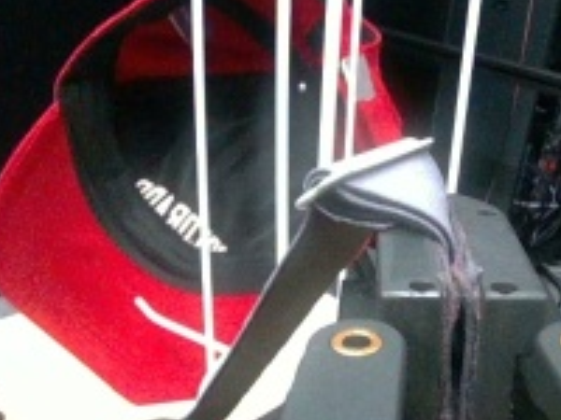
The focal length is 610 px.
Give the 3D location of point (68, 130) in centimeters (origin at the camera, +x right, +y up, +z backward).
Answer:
(-11.6, 4.5, -36.4)

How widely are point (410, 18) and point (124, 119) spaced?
4.521ft

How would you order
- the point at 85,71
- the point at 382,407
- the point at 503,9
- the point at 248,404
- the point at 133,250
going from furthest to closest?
the point at 503,9
the point at 248,404
the point at 133,250
the point at 85,71
the point at 382,407

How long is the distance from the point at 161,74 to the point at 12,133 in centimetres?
107.5

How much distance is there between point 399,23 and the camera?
1615 mm

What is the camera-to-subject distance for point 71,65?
1.120 ft

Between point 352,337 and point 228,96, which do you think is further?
point 228,96

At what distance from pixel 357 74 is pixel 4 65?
45.88 inches

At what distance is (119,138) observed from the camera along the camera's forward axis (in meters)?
0.397

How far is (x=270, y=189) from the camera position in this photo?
410 mm

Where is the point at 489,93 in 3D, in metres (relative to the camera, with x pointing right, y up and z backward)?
(0.533, 0.297, -1.497)

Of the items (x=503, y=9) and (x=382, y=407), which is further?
(x=503, y=9)

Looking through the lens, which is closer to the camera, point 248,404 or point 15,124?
point 248,404

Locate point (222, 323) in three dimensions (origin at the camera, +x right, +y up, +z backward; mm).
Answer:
(-32, -66, -362)

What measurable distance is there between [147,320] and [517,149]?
1325 mm

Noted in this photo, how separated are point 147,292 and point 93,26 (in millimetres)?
1070

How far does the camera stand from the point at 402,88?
1.751 metres

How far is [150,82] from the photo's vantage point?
0.397 metres

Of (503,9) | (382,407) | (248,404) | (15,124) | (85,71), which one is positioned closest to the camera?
(382,407)

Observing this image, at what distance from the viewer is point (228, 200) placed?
409 millimetres

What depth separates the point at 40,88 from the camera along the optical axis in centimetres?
134.1

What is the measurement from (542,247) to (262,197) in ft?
5.687

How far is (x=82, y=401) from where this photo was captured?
0.550 metres
